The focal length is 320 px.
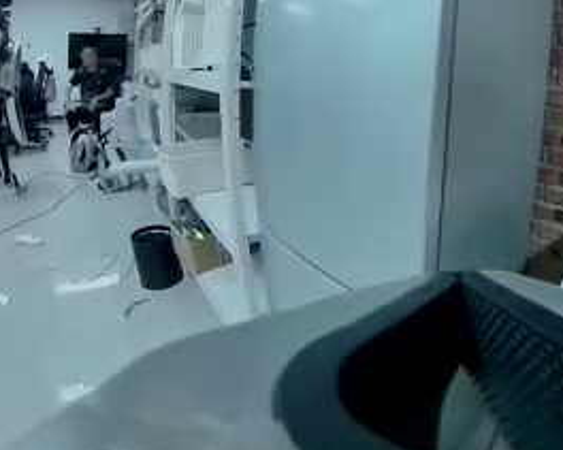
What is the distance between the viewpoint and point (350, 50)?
42.4 cm

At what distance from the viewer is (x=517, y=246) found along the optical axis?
683 mm

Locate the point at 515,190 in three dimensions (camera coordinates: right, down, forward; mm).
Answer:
(485, -44, 576)

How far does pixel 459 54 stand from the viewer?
0.333 m

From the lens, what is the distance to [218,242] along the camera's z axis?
61.53 inches

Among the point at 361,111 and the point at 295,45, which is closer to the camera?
the point at 361,111

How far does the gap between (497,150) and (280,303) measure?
645 millimetres

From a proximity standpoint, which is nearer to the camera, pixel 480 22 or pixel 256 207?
pixel 480 22

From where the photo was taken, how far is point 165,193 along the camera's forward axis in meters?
1.876

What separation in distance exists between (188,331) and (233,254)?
0.741 metres

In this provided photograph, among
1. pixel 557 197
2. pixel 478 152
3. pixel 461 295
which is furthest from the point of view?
pixel 557 197

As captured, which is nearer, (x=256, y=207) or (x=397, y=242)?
(x=397, y=242)

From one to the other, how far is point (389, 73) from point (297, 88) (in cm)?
23.1

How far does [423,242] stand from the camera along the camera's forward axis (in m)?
0.416

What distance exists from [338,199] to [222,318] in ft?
3.235

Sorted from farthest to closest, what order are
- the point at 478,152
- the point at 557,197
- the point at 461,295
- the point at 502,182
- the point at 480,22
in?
the point at 557,197 > the point at 502,182 > the point at 478,152 > the point at 480,22 > the point at 461,295

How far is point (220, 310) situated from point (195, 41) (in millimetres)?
1020

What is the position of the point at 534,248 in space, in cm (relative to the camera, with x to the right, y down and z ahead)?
(71.7, 12.7, 79.3)

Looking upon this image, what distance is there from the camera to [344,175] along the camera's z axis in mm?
513

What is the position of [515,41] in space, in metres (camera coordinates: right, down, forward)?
(0.393, -0.314, 0.398)

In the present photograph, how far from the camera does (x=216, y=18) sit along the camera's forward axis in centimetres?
90.2

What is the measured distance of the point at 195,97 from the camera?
5.681 ft

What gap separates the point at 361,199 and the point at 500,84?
1.010 ft
